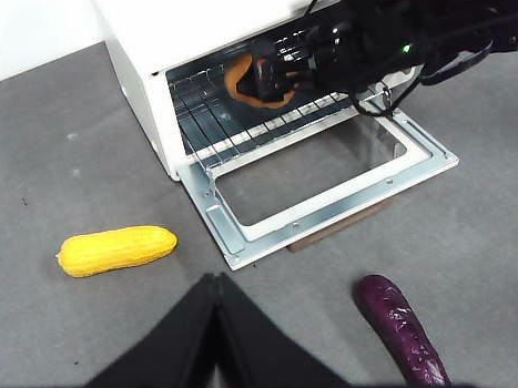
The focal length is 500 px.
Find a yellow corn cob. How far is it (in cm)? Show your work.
Pixel: (89, 254)
Endpoints: (58, 259), (176, 240)
Apparent span = √((176 − 58)² + (259 − 240)²) = 120 px
Real span ≈ 13.5 cm
Depth = focal length × real span / apparent span = 500 × 13.5 / 120 = 56.2 cm
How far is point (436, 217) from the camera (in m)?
0.584
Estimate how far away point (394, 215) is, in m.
0.591
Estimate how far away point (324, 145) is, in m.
0.669
